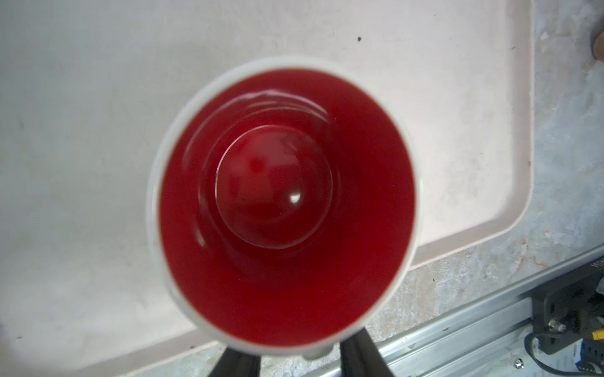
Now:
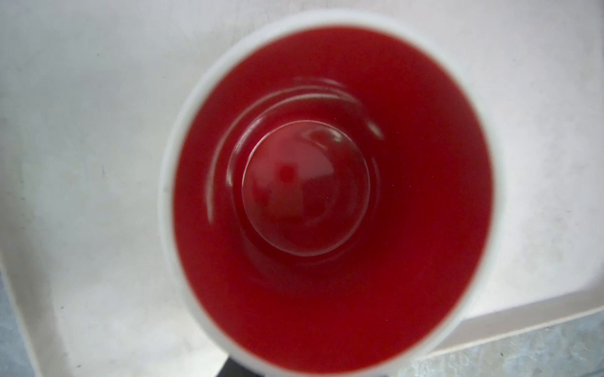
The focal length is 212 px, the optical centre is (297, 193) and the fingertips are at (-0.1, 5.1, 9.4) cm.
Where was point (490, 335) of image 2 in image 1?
[421, 261]
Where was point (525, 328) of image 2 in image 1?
[448, 252]
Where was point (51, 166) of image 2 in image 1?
out of view
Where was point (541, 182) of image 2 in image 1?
[459, 128]
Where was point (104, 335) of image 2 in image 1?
[46, 302]
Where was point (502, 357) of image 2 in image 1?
[434, 282]
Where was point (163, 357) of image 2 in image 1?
[117, 317]
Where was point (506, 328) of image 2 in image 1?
[434, 254]
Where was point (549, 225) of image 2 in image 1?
[467, 165]
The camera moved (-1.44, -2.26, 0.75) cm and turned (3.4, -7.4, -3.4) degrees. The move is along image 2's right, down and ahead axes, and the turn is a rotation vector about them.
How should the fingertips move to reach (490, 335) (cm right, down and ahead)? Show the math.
In image 1: (421, 261)
Lens distortion: small, but non-square pixels can throw off triangulation
Depth ~ 14.2 cm
Right of the camera ~ 13.0 cm
Down from the camera ~ 8.9 cm
Offset = (right, down, depth) - fingertips = (13.0, 8.9, 14.2) - (-0.1, 5.1, 9.4) = (13.1, 3.8, 4.8) cm
Would closing now pinch that exact spot? no
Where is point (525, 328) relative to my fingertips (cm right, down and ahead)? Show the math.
In image 1: (448, 252)
Lens distortion: small, but non-square pixels can throw off triangulation
Depth ~ 14.3 cm
Right of the camera ~ 15.4 cm
Down from the camera ~ 8.5 cm
Offset = (right, down, depth) - fingertips = (15.4, 8.5, 14.3) - (-0.1, 5.1, 9.4) = (15.5, 3.4, 4.9) cm
Would closing now pinch that exact spot? no
